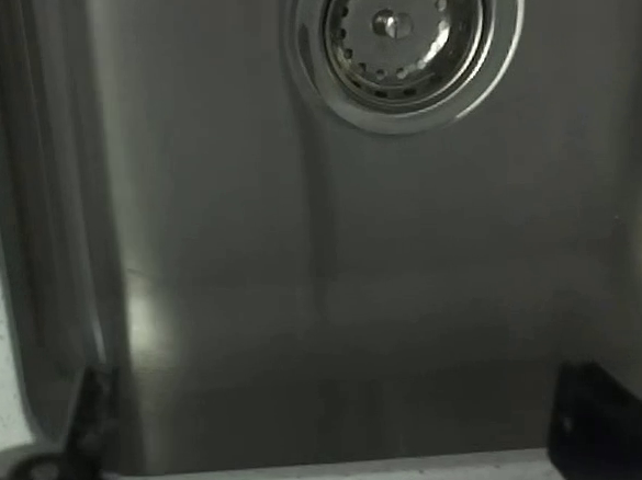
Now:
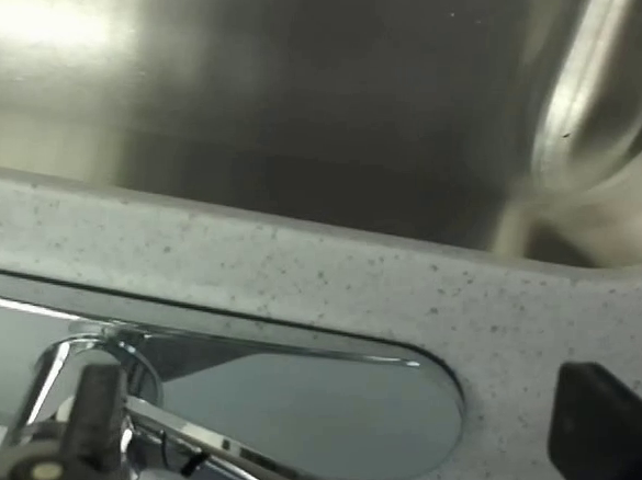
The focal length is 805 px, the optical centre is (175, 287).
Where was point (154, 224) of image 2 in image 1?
[526, 478]
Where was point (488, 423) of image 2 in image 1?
out of view
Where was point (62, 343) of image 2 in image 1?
out of view
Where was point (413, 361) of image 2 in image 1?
out of view
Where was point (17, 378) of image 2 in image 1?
out of view
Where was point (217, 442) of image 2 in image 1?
out of view
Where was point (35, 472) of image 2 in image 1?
on the gripper
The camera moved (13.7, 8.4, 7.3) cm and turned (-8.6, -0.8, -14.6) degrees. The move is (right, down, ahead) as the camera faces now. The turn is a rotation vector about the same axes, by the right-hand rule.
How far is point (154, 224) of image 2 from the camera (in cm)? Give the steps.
Same point in image 1: (526, 478)
Lens distortion: small
Corrected for the turn = (526, 478) rotated by (8.6, 0.8, 14.6) degrees = (485, 437)
Shift in x = 485 − 154 = 331 px
Pixels from centre = 485 − 175 = 310 px
Depth = (focal length × move right − pixels from centre × move ahead) / shift = (805 × 13.7 − 310 × 7.3) / 331 = (11028.5 − 2263) / 331 = 8765.5 / 331 = 26.5 cm
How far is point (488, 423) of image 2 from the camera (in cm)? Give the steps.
Same point in image 1: out of view, so can't triangulate
Estimated depth ≈ 28.5 cm
